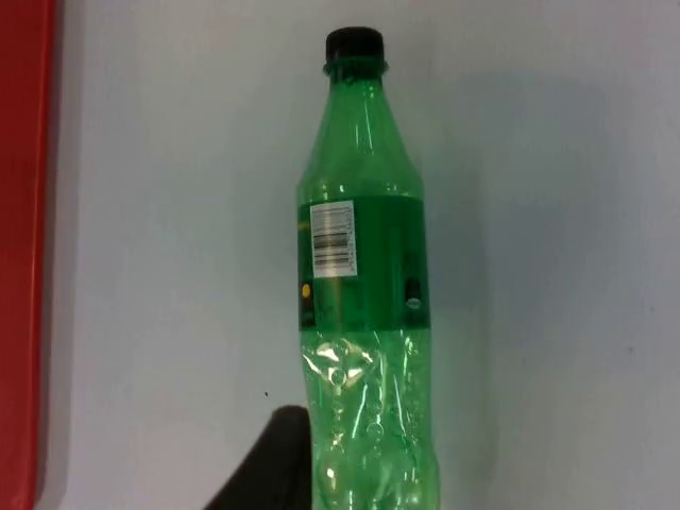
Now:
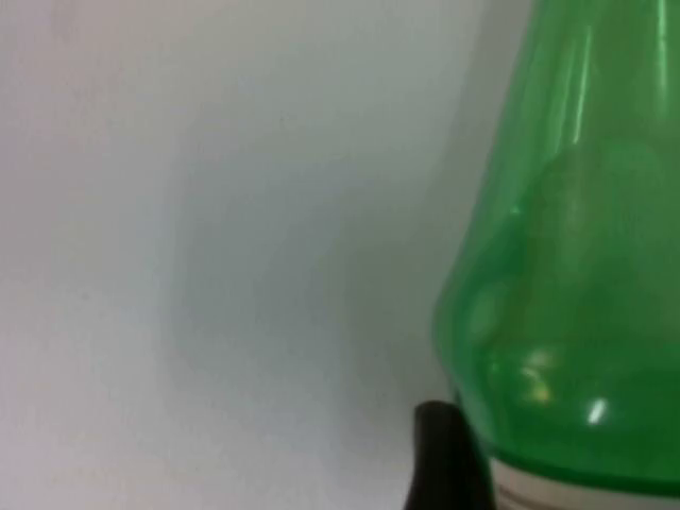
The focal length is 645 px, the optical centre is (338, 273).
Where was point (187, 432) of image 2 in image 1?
[217, 256]
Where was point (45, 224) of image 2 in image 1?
[172, 177]
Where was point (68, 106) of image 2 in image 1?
[186, 136]
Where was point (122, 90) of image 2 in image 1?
[206, 132]
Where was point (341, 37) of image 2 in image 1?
[284, 119]
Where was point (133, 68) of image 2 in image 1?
[211, 124]
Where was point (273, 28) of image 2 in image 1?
[261, 115]
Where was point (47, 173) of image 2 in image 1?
[175, 159]
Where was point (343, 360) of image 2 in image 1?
[278, 230]
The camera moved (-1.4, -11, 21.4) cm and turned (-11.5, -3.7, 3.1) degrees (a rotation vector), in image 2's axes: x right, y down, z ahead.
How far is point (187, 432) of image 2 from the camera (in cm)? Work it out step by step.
Same point in image 1: (217, 256)
Lens distortion: small
Corrected for the turn = (217, 256) rotated by (11.5, 3.7, -3.1) degrees = (253, 130)
Shift in y = 130 - 432 = -302 px
Pixels from centre = 130 - 273 = -143 px
Depth = (focal length · move down - pixels from centre · move ahead) / shift = (645 · (-11) - (-143) · 21.4) / (-302) = (-7095 - (-3060.2)) / (-302) = -4034.8 / (-302) = 13.4 cm
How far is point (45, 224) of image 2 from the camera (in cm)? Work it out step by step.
Same point in image 1: (172, 177)
Lens distortion: small
Corrected for the turn = (172, 177) rotated by (11.5, 3.7, -3.1) degrees = (200, 50)
Shift in y = 50 - 224 = -174 px
Pixels from centre = 50 - 273 = -223 px
Depth = (focal length · move down - pixels from centre · move ahead) / shift = (645 · (-11) - (-223) · 21.4) / (-174) = (-7095 - (-4772.2)) / (-174) = -2322.8 / (-174) = 13.3 cm
